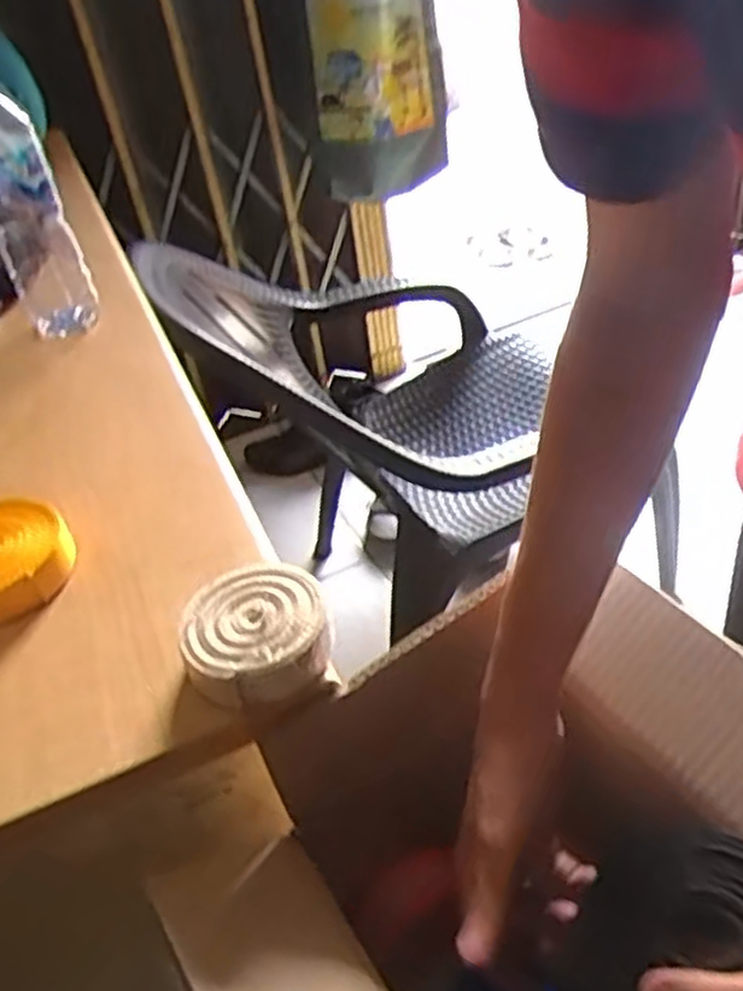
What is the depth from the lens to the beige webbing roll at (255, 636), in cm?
44.9
